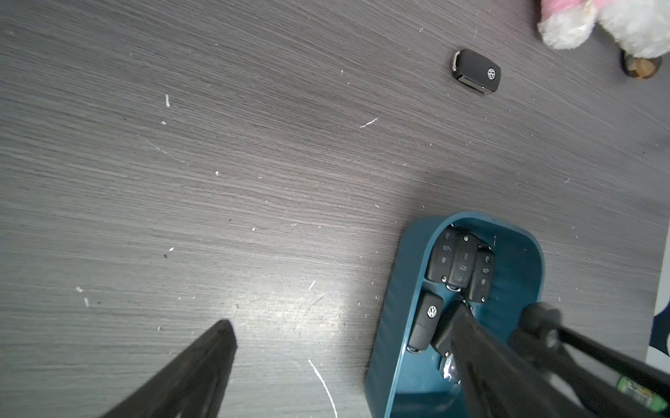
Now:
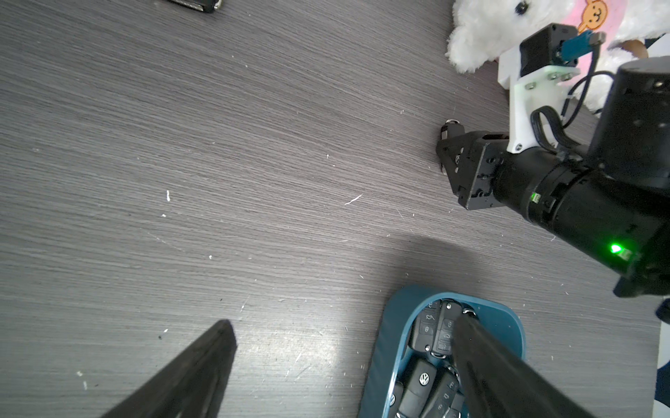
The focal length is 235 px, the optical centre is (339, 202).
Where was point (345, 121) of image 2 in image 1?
[361, 34]
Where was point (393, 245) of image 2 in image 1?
[410, 175]
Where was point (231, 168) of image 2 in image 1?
[237, 75]
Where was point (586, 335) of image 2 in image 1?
[592, 279]
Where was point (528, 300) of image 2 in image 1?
[540, 241]
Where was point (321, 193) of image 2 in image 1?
[335, 112]
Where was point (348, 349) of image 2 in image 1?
[363, 280]
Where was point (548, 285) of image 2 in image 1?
[560, 227]
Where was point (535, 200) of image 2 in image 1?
moved
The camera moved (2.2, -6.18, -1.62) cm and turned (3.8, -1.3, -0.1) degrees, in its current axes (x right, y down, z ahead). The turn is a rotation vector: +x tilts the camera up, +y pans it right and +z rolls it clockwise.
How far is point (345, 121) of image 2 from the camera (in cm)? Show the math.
In image 1: (361, 34)
Lens distortion: small, but non-square pixels can throw off triangulation
Estimated depth ~ 27.5 cm
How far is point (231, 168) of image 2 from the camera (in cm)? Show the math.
In image 1: (237, 75)
Lens distortion: small, but non-square pixels can throw off triangulation
Estimated depth ~ 23.9 cm
